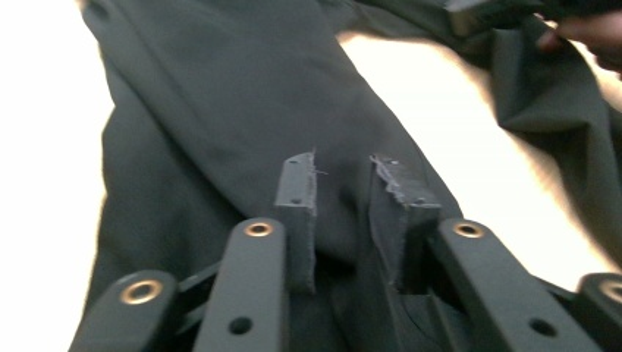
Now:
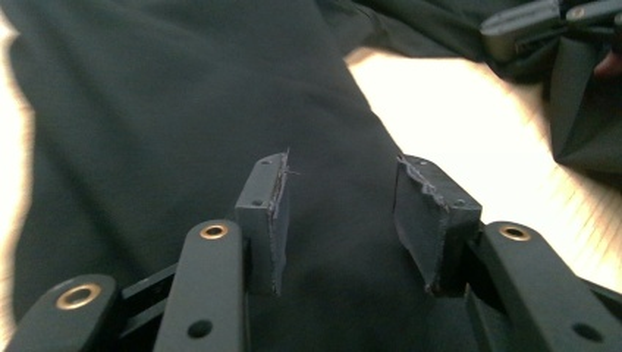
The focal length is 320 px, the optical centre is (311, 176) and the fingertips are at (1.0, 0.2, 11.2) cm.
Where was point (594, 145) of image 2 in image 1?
[532, 110]
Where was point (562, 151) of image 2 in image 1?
[505, 117]
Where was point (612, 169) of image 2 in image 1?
[547, 130]
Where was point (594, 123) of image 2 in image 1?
[530, 92]
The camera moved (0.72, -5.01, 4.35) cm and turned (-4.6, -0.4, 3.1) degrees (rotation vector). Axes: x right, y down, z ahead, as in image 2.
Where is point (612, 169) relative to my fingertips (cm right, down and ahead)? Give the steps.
Same point in image 1: (547, 130)
Lens distortion: small
Without the rotation = (547, 130) rotated by (4.6, 0.4, -3.1) degrees = (551, 90)
Disparity in y = 90 − 169 = -79 px
Pixels from centre = 90 − 176 = -86 px
Depth = (focal length × move down − pixels from centre × move ahead) ÷ disparity = (320 × (-5.01) − (-86) × 4.35) ÷ (-79) = (-1603.2 − (-374.1)) ÷ (-79) = -1229.1 ÷ (-79) = 15.6 cm
Right of the camera ≈ 14.9 cm
Down from the camera ≈ -0.3 cm
Offset = (right, down, depth) − fingertips = (14.9, -0.3, 15.6) − (1.0, 0.2, 11.2) = (13.9, -0.5, 4.4) cm
Would closing now pinch that exact spot? no
